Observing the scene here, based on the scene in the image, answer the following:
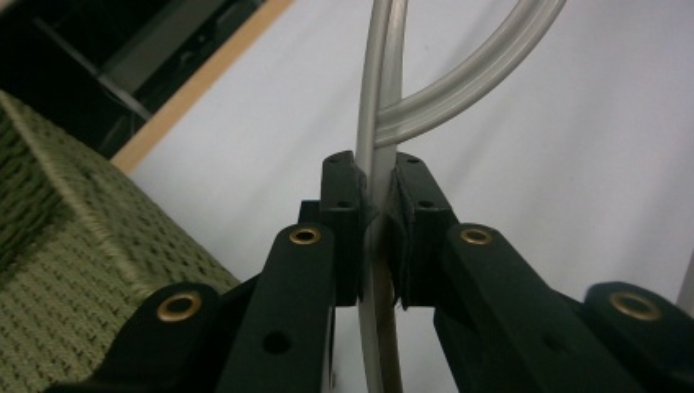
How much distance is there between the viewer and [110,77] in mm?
1419

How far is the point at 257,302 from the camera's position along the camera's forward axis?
0.193ft

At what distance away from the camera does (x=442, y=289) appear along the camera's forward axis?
8.2 cm

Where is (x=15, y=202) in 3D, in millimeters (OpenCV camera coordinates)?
(-336, 5, 357)

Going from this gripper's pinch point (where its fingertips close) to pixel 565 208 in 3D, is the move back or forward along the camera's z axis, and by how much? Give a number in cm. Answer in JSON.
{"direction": "forward", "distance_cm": 9.1}

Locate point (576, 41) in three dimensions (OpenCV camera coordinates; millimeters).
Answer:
(169, -114, 260)

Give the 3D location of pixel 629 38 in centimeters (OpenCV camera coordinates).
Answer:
(19.6, -11.0, 24.5)

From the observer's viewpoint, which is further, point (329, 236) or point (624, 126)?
point (624, 126)

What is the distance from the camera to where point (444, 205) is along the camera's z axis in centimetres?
8.3

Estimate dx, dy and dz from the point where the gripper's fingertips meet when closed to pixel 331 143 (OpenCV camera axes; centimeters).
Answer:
(-2.3, -4.7, 18.9)

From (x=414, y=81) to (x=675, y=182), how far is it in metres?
0.187

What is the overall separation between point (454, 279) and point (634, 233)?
169mm

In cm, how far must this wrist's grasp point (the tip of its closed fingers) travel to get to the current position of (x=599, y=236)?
14.8

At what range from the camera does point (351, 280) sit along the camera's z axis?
8.5 centimetres

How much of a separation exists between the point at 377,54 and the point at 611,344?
7.9 centimetres

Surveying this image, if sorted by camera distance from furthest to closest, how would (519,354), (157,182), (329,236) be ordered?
(157,182) > (329,236) > (519,354)

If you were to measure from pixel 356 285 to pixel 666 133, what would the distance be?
0.734ft

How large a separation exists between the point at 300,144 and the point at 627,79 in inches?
9.51

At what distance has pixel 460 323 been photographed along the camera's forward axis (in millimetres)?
72

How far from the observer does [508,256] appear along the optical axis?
7.0 cm

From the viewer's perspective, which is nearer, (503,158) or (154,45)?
(503,158)

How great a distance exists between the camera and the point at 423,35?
329 millimetres

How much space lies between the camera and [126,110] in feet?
4.924

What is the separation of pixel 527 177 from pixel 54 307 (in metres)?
0.402

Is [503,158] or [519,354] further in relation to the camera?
[503,158]

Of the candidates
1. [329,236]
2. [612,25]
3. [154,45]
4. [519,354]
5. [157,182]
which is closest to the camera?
[519,354]

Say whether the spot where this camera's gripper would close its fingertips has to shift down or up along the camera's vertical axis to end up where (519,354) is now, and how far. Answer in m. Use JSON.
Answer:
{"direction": "down", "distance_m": 0.020}
